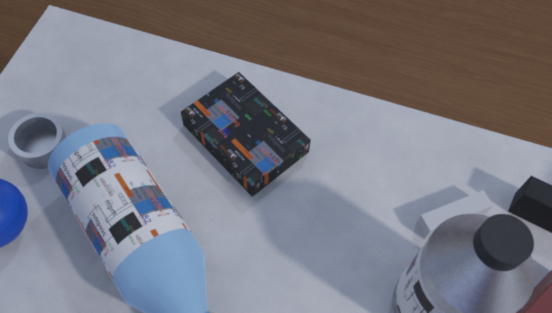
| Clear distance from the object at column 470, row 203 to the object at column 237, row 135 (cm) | 11.1 |
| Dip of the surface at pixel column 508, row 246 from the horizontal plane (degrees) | 0 |
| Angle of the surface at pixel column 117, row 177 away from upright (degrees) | 78 |
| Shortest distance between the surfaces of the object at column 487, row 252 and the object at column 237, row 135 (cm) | 13.1 |
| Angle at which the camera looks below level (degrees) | 61 |
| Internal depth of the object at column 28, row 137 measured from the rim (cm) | 1.9 |
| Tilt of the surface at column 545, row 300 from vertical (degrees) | 90 |
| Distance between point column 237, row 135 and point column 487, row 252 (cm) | 24.1 |
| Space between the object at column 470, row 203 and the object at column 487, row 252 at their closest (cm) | 2.1 |
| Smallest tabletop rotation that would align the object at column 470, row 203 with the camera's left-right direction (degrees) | 23 |
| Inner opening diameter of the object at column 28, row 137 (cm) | 3.6 |
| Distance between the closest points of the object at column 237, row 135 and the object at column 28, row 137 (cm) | 10.1 |
